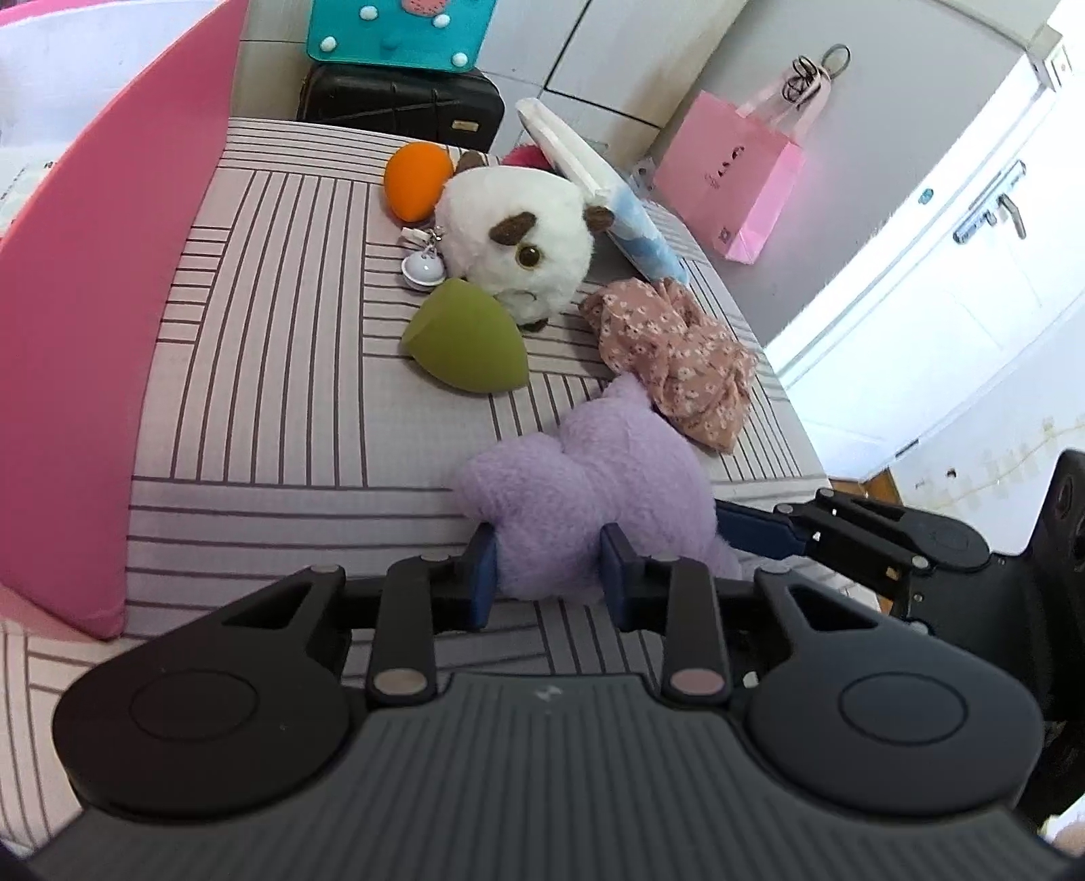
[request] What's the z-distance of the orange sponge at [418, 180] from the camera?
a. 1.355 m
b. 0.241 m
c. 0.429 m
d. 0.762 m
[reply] b
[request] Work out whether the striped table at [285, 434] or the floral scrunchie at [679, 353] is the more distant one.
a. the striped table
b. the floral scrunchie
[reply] b
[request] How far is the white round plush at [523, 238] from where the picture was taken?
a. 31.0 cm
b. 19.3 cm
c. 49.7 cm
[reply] b
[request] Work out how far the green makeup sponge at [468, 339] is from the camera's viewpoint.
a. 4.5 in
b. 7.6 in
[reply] b
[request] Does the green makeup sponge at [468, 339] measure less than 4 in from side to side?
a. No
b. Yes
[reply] b
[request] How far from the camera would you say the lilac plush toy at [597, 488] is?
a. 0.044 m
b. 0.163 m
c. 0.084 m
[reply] b
